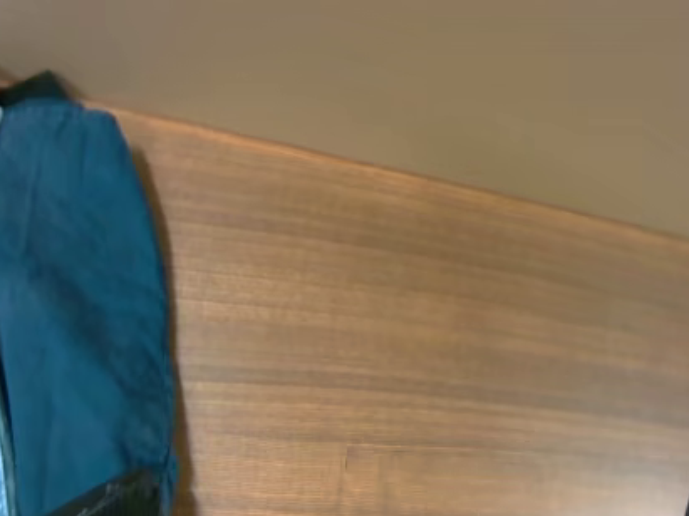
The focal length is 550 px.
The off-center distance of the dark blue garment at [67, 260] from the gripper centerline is 26cm to the left.
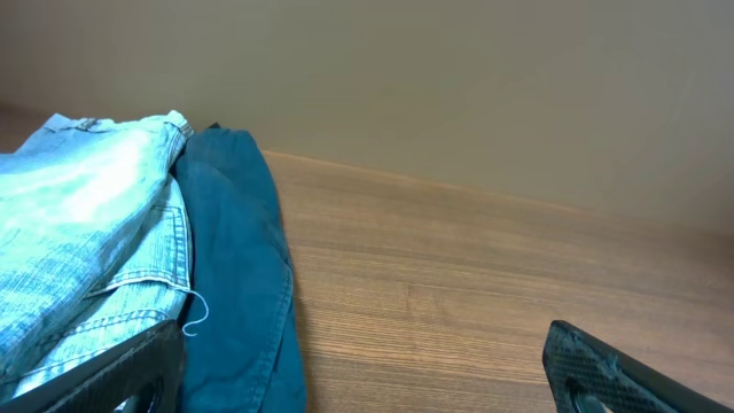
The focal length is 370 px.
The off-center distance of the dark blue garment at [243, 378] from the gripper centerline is 7cm to the left.
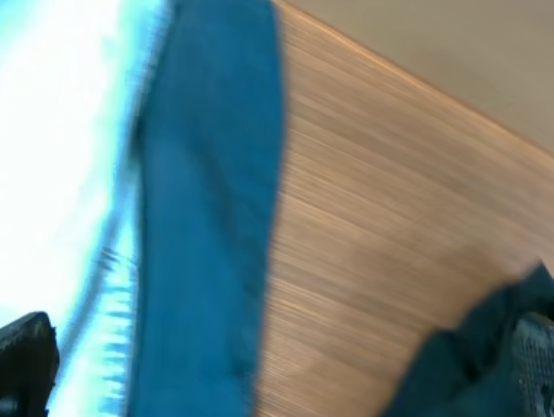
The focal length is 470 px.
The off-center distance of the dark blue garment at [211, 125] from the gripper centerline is 6cm to the left.
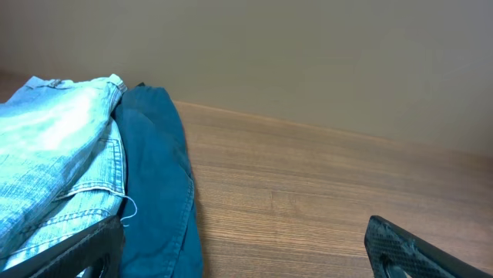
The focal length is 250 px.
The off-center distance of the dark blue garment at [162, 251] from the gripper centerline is 7cm to the left.
